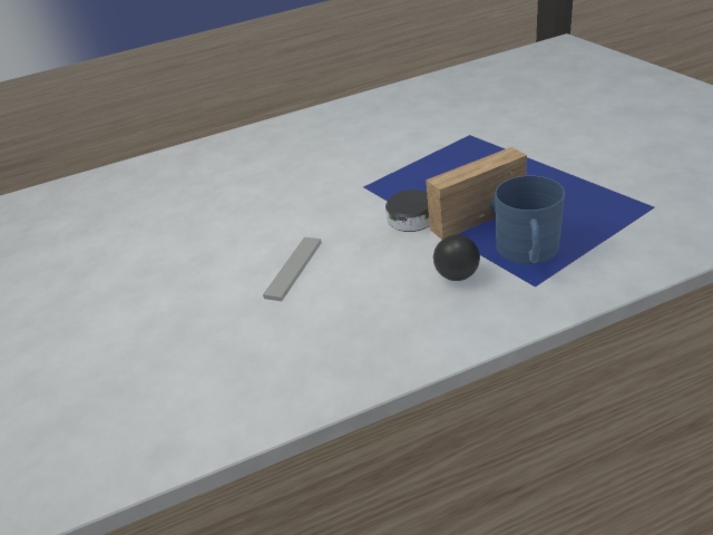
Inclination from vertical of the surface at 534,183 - 0°
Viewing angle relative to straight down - 53°
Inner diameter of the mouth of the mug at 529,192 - 0.093 m
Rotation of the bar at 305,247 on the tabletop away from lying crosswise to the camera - 69°
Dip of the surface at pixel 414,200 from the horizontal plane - 0°
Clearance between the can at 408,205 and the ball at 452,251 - 0.097 m
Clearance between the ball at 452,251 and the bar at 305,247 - 0.207 m
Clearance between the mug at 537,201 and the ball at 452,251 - 0.045 m
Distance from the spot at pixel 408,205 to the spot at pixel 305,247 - 0.182 m
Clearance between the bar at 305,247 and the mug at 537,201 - 0.284 m
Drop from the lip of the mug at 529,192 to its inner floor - 0.091 m
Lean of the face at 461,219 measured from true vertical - 0°
